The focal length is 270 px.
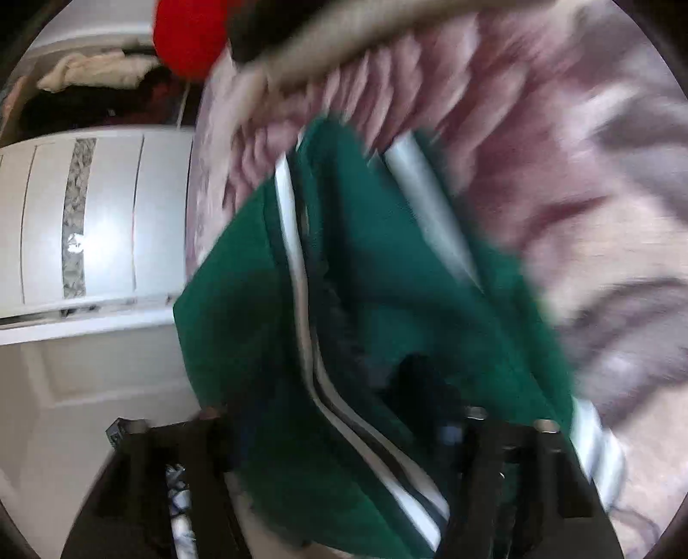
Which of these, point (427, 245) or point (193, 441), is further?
point (427, 245)

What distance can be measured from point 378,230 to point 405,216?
1.6cm

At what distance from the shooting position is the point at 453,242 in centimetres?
12.2

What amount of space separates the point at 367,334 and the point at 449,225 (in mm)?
74

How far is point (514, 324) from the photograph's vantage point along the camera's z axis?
0.106m

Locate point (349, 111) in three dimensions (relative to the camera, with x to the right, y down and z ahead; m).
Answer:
(0.001, -0.167, 0.207)

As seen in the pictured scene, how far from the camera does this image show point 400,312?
0.138 m

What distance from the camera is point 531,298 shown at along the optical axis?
105 millimetres

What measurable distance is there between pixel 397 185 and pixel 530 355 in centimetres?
11.1

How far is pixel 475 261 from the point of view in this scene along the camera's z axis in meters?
0.118

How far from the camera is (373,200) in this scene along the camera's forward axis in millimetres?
137

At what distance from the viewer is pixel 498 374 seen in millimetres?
106

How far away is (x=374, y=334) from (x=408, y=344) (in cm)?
2.0

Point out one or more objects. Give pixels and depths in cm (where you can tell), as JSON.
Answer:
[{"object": "green garment", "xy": [379, 310], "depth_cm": 14.5}, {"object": "white wardrobe", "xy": [99, 224]}]

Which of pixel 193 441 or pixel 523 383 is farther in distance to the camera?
pixel 523 383

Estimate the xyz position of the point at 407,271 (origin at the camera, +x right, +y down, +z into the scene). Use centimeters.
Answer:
(3.0, -0.9, 13.1)

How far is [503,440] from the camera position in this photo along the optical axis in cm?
6.0
